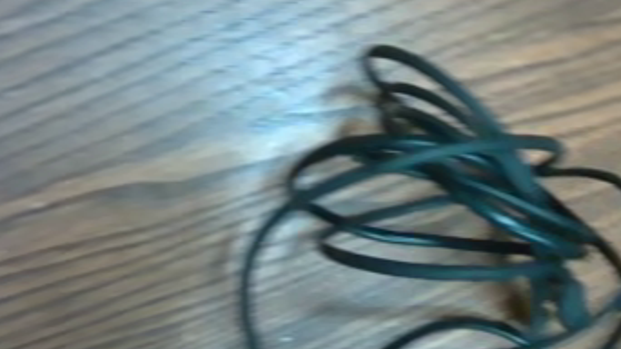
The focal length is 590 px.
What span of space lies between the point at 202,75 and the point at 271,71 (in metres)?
0.024

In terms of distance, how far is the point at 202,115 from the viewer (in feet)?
0.723

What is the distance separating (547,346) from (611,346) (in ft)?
0.117

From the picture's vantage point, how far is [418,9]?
0.235 m

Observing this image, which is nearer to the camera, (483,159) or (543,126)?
(483,159)

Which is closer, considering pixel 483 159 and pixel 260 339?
pixel 483 159

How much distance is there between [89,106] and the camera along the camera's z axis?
8.45 inches

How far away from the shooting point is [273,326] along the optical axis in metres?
0.224

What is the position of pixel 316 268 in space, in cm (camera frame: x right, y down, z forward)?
(0.3, 3.6, 22.7)

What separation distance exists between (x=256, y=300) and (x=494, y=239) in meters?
0.100

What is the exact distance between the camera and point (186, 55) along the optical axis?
220 mm

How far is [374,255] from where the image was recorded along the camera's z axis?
231 millimetres

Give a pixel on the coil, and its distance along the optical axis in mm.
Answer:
[451, 239], 232 mm

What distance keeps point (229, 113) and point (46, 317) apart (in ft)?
0.302

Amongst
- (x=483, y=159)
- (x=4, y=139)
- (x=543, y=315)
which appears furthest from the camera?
(x=543, y=315)

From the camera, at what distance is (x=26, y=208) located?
0.692 ft

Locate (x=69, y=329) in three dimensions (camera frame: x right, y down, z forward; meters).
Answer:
(-0.080, 0.053, 0.212)

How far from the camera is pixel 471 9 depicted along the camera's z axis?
239mm
